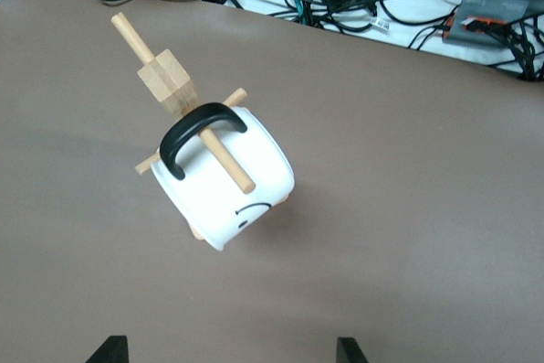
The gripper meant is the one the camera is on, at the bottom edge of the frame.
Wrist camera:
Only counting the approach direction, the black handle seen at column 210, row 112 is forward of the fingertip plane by 3.2 inches.
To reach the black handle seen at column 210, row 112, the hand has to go left.
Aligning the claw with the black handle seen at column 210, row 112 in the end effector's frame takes 0.8 inches left and 5.0 inches up.
